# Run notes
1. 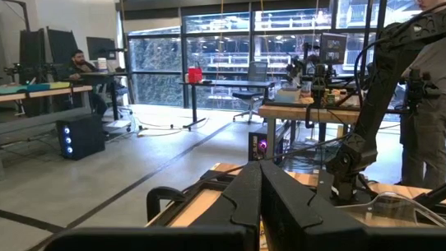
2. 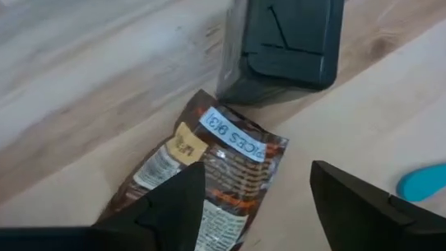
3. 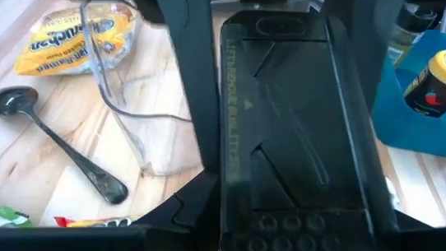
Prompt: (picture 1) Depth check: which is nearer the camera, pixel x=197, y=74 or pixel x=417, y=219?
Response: pixel x=417, y=219

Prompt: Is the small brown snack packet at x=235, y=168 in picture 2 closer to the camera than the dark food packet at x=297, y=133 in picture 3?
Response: no

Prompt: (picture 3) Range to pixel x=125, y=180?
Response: roughly 0.26 m

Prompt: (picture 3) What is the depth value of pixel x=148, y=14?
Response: roughly 0.11 m

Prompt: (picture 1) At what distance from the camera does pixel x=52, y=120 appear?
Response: roughly 3.34 m

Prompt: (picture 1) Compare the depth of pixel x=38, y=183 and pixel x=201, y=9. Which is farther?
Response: pixel x=201, y=9

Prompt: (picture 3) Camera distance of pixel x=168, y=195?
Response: roughly 0.25 m

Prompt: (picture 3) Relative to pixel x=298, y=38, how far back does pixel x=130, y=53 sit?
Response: roughly 0.30 m

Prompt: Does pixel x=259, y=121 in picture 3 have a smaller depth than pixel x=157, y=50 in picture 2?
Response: yes

